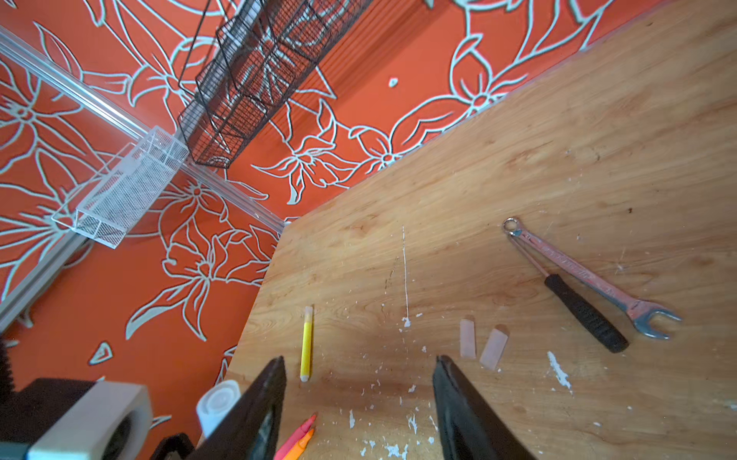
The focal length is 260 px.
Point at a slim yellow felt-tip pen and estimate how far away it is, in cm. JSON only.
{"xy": [308, 309], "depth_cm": 54.5}
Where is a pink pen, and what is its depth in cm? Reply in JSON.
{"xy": [298, 435], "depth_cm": 38.5}
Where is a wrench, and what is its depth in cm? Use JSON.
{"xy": [641, 310], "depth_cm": 20.9}
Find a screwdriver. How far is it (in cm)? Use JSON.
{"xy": [589, 317], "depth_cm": 21.8}
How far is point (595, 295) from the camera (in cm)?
23.7
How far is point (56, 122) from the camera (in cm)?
61.7
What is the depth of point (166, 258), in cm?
69.4
